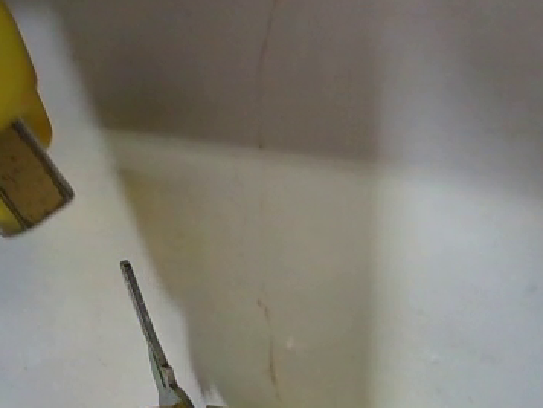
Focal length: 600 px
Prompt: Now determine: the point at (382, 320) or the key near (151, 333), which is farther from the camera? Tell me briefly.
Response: Farther: the key near (151, 333)

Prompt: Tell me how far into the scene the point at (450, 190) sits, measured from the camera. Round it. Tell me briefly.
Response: It's about 3 inches away.

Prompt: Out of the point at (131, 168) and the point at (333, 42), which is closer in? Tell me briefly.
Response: The point at (333, 42) is closest.

